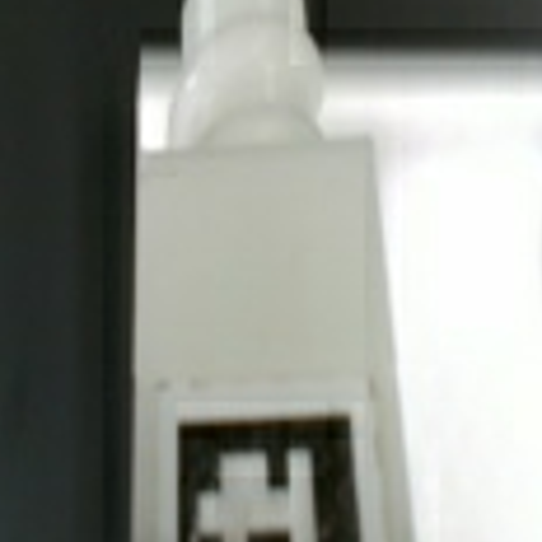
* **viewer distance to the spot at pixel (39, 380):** 21 cm
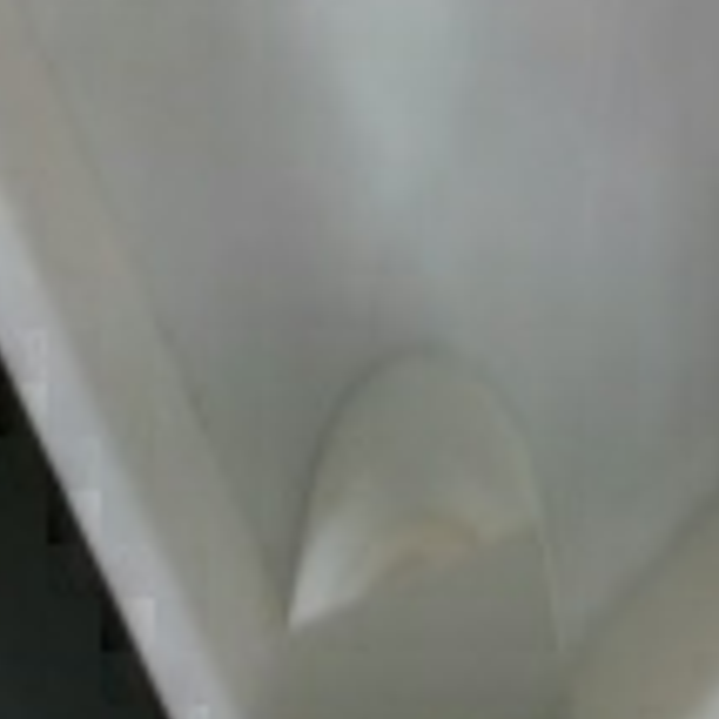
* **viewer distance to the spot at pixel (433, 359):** 15 cm
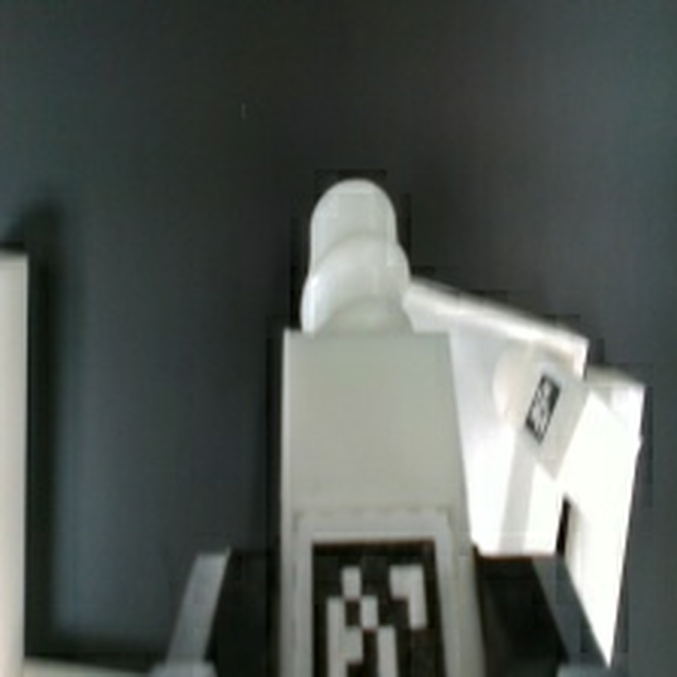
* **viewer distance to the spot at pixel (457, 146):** 29 cm
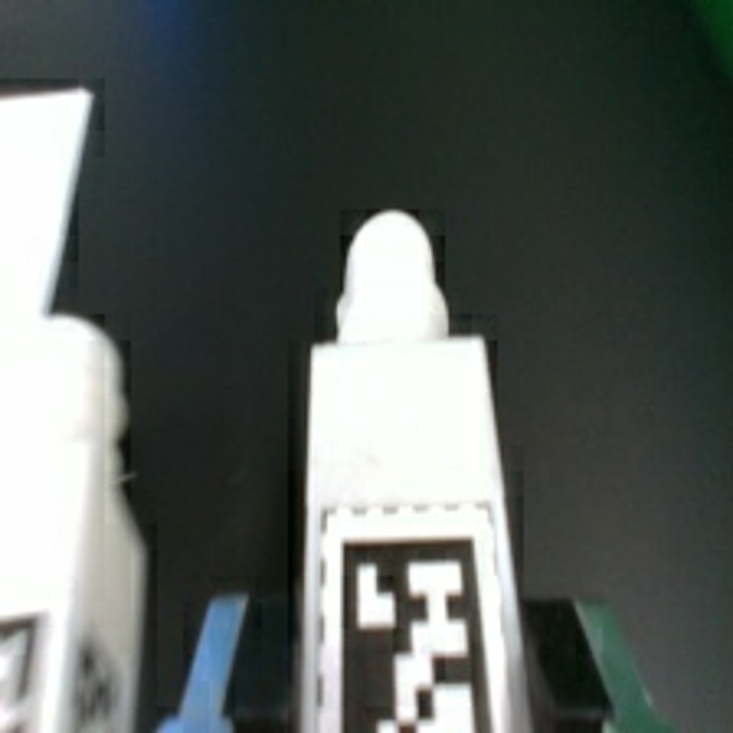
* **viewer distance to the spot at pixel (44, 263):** 17 cm
